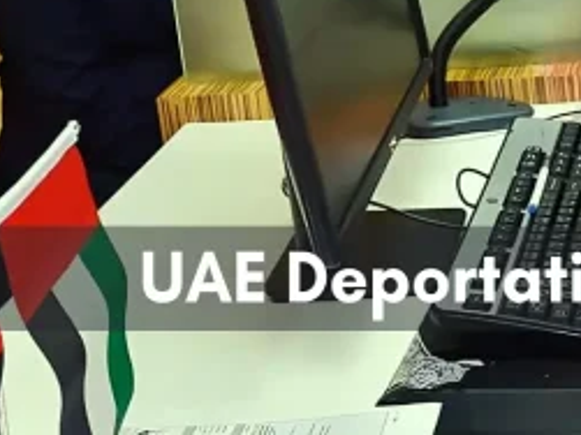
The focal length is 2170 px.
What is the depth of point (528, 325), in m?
1.532
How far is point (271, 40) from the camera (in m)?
1.498
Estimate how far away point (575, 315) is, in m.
1.553
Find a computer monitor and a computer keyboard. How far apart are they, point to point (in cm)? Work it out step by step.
Computer monitor: at (327, 10), depth ≈ 163.7 cm
Computer keyboard: at (542, 232), depth ≈ 165.6 cm
Gap across the image ≈ 23.4 cm
Depth gap = 165.6 - 163.7 = 1.9 cm
Straight-line distance = sqrt(gap across the image^2 + depth gap^2) = sqrt(23.4^2 + 1.9^2) = 23.5 cm
